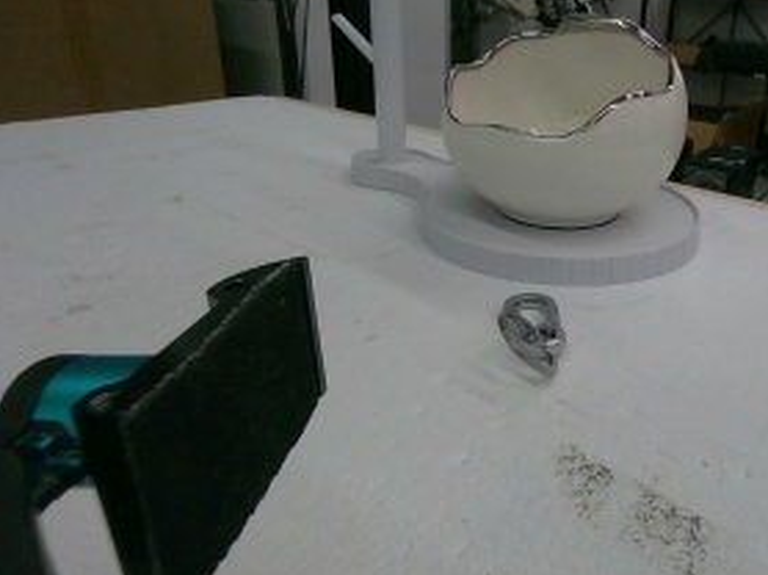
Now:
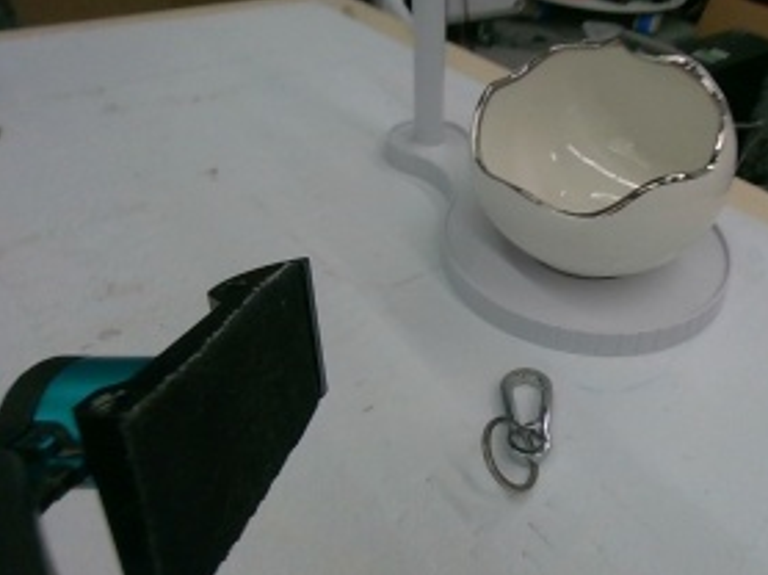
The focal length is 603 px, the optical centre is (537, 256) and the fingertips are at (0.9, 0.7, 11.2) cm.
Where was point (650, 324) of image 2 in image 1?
[638, 250]
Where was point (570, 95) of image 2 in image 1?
[527, 80]
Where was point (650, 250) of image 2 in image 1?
[626, 173]
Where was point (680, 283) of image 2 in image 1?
[658, 222]
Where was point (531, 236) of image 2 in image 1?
[513, 179]
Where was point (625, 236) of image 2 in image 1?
[602, 154]
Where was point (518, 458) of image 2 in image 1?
[536, 352]
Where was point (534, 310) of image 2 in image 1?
[525, 250]
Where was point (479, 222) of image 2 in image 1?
[455, 202]
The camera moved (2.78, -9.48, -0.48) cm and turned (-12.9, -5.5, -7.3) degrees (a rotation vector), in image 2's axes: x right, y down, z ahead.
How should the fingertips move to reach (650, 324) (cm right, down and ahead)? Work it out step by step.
Same point in image 1: (638, 250)
Lens distortion: small
Without the rotation = (638, 250) rotated by (12.9, 5.5, 7.3) degrees = (711, 128)
Shift in y = 128 - 324 = -196 px
Pixels from centre = 128 - 256 = -128 px
Depth = (focal length * move down - pixels from centre * move ahead) / shift = (603 * (-9.48) - (-128) * (-0.48)) / (-196) = (-5716.44 - 61.44) / (-196) = -5777.88 / (-196) = 29.5 cm
Right of the camera = (x - centre x) * depth / focal length = (650 - 537) * 29.5 / 603 = 5.5 cm
Down from the camera = (y - centre y) * depth / focal length = (324 - 256) * 29.5 / 603 = 3.3 cm
Offset = (right, down, depth) - fingertips = (5.5, 3.3, 29.5) - (0.9, 0.7, 11.2) = (4.6, 2.6, 18.3) cm
Would closing now pinch that exact spot? no
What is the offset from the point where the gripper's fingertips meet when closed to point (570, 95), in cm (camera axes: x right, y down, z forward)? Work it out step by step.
Same point in image 1: (527, 80)
Lens distortion: small
Without the rotation = (527, 80) rotated by (12.9, 5.5, 7.3) degrees = (621, -78)
Shift in y = -78 - 95 = -173 px
Pixels from centre = -78 - 256 = -334 px
Depth = (focal length * move down - pixels from centre * move ahead) / shift = (603 * (-9.48) - (-334) * (-0.48)) / (-173) = (-5716.44 - 160.32) / (-173) = -5876.76 / (-173) = 34.0 cm
Right of the camera = (x - centre x) * depth / focal length = (570 - 537) * 34.0 / 603 = 1.9 cm
Down from the camera = (y - centre y) * depth / focal length = (95 - 256) * 34.0 / 603 = -9.1 cm
Offset = (right, down, depth) - fingertips = (1.9, -9.1, 34.0) - (0.9, 0.7, 11.2) = (1.0, -9.8, 22.8) cm
Would closing now pinch that exact spot? no
